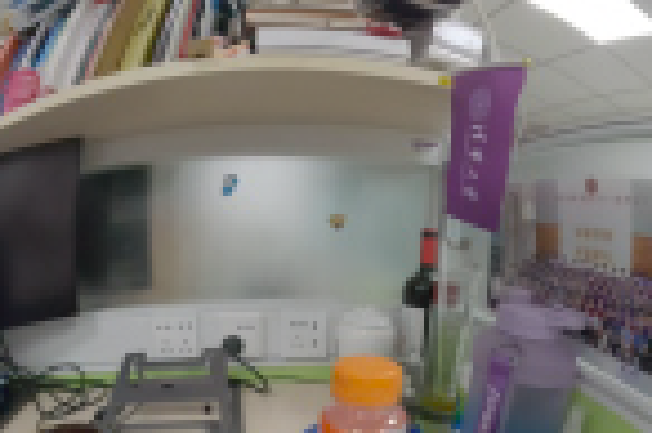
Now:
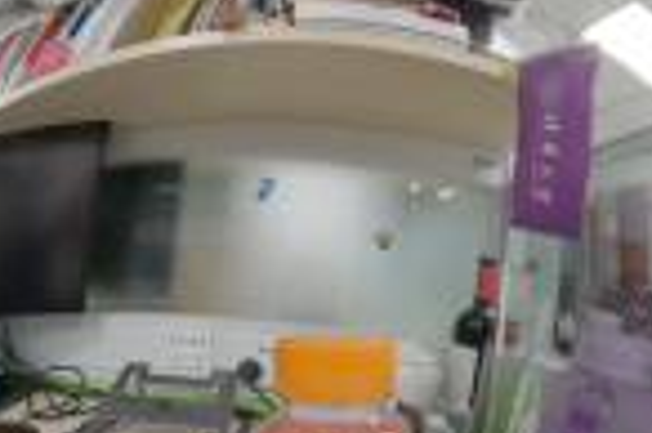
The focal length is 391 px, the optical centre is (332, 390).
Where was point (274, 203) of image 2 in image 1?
[239, 197]
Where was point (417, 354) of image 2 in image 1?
[375, 319]
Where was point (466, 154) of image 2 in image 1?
[407, 138]
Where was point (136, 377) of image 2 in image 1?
[135, 365]
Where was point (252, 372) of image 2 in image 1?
[235, 346]
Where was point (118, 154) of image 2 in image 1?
[89, 165]
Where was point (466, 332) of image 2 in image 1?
[414, 294]
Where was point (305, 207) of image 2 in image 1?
[266, 198]
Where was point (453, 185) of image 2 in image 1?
[396, 168]
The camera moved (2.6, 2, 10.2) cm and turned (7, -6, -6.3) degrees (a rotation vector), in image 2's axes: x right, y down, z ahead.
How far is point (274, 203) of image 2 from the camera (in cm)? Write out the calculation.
Same point in image 1: (239, 197)
Lens distortion: too large to triangulate
Depth by eye ≈ 54.6 cm
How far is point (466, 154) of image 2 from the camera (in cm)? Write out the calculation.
Same point in image 1: (407, 138)
Lens distortion: too large to triangulate
Depth by eye ≈ 51.4 cm
